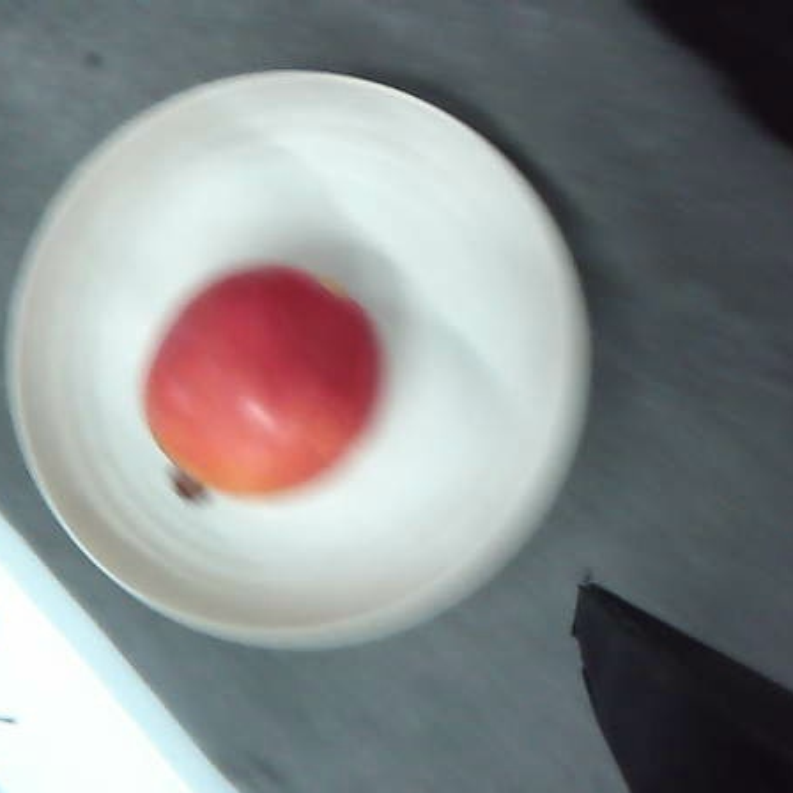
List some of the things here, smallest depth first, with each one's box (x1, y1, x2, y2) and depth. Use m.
- red apple: [145, 266, 381, 494], 0.230 m
- white bowl: [9, 71, 589, 646], 0.277 m

